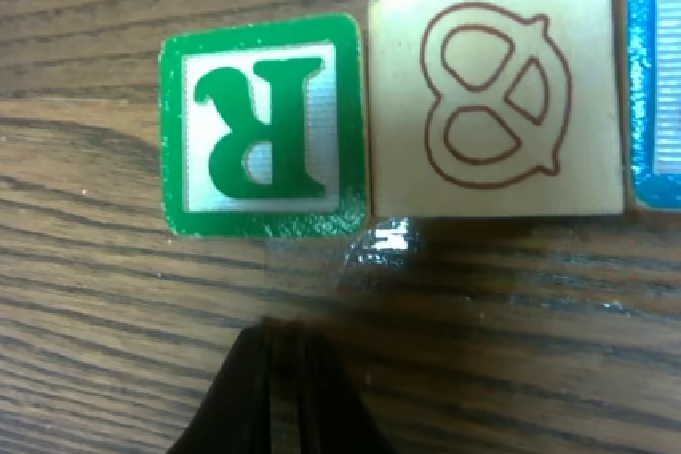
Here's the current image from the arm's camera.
To line the cream lettered block at column 494, row 131 up with the gripper, the robot's other arm would have to move it in this image to the left.
The side of the image the patterned block at column 261, row 82 must move toward to reach the cream lettered block at column 494, row 131 is the right.
